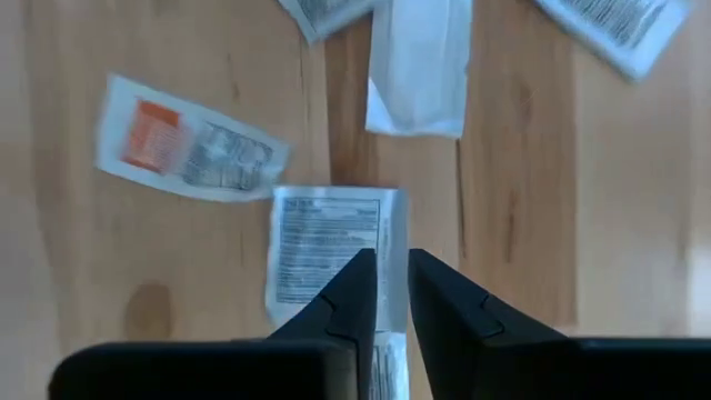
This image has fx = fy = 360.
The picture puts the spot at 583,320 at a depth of 13.1 cm.
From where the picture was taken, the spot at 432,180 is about 12.6 cm away.
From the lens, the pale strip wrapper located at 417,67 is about 12.3 cm away.
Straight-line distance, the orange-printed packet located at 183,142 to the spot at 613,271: 16.0 cm.
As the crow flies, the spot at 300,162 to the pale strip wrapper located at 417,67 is 5.2 cm.
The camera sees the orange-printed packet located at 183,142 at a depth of 12.1 cm.
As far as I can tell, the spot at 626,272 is 13.1 cm from the camera.
